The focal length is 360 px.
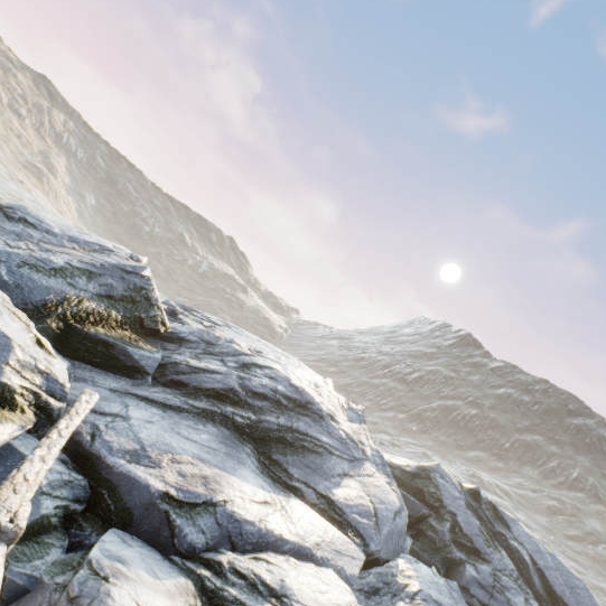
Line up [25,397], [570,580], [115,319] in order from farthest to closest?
[570,580]
[115,319]
[25,397]

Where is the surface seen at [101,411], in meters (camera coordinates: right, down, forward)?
(-5.99, 3.30, 10.94)

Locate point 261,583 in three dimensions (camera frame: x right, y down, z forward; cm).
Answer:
(-91, 632, 787)

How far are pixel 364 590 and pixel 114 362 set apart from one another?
12329 millimetres

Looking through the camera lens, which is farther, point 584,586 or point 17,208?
point 584,586

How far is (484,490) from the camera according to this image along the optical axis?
172 ft

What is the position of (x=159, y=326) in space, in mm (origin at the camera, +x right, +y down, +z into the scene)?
(-6544, 1162, 16847)

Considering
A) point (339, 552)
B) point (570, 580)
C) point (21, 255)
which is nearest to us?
point (339, 552)

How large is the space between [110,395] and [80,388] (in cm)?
89

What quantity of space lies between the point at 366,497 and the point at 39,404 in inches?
485

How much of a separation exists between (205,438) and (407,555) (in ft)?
34.6

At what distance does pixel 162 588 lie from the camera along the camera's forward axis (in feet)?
23.5

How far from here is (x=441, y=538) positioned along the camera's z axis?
18150mm

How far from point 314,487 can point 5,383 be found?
410 inches

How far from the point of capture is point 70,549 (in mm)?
8132

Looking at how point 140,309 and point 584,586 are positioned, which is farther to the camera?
point 584,586

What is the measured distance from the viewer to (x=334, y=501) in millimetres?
13443

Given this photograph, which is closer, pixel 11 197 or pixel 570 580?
pixel 570 580

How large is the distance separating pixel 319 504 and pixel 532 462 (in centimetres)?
8223

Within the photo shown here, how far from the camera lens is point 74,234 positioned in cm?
1605

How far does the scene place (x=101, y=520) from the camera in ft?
29.1

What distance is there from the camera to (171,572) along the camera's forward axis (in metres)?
7.80

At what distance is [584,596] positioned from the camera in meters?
18.1
